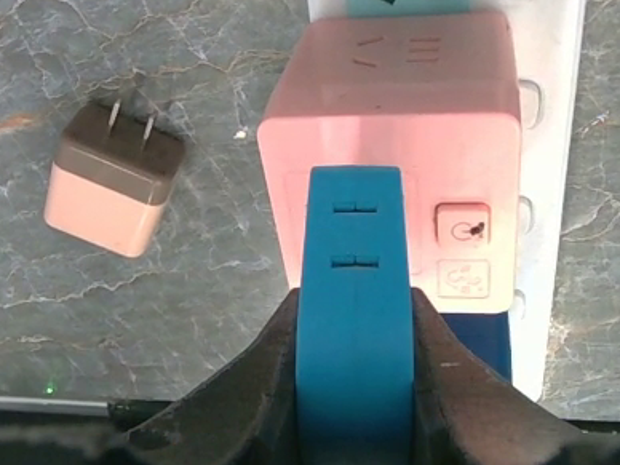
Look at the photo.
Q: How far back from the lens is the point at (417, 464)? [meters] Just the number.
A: 0.100
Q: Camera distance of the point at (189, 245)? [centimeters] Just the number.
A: 30.0
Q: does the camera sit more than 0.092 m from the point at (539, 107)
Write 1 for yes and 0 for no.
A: 1
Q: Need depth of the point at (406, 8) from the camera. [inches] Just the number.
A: 7.5
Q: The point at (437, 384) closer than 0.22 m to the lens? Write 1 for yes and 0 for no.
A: 1
